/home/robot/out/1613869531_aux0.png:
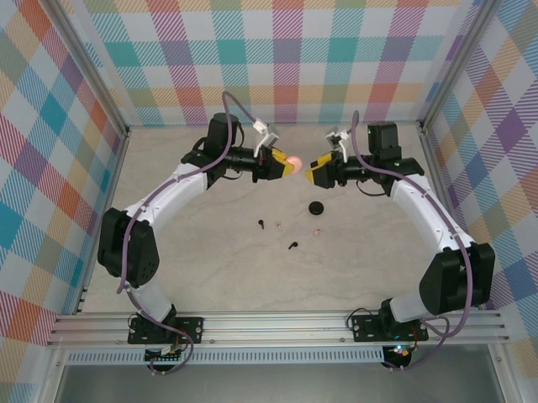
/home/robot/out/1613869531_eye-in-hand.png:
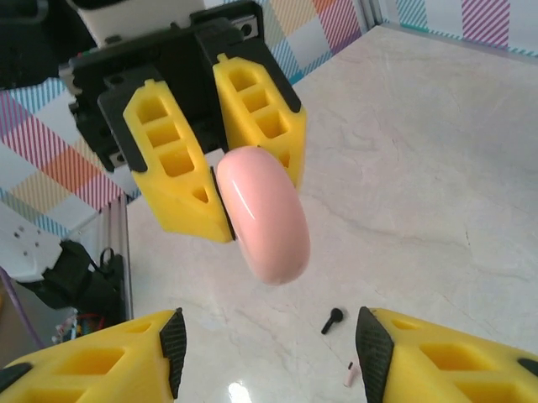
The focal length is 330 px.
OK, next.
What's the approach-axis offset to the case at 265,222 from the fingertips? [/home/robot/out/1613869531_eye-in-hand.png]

13 mm

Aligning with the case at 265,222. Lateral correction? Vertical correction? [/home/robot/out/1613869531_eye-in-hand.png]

left: 2 mm and up: 26 mm

